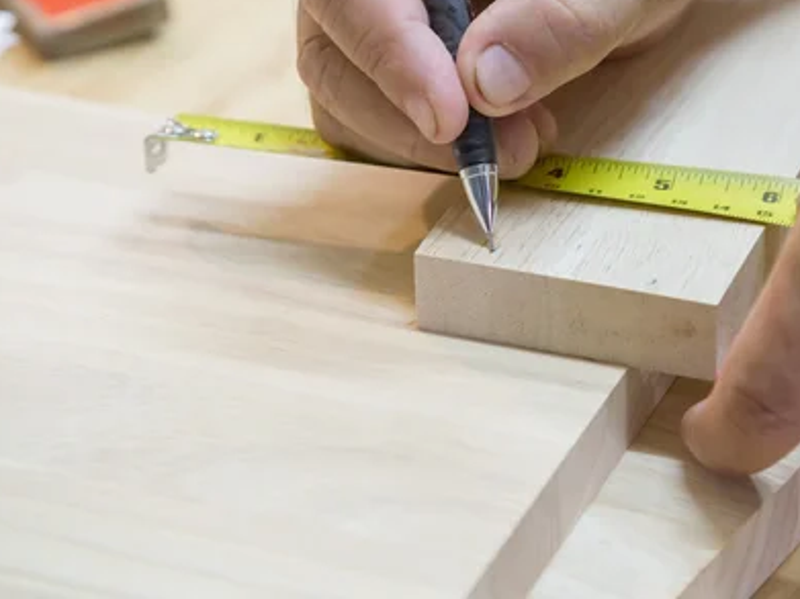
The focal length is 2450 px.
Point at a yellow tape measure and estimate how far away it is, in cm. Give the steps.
Location: (545, 170)
Edges: (152, 133), (796, 201)
Size in the image = sqrt((796 - 152)**2 + (201 - 133)**2) = 648 px
True size ~ 15.3 cm
Distance = focal length * true size / size in the image = 2450 * 15.3 / 648 = 57.8 cm
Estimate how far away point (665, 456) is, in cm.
54.6
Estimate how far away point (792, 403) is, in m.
0.512
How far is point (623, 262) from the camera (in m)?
0.548
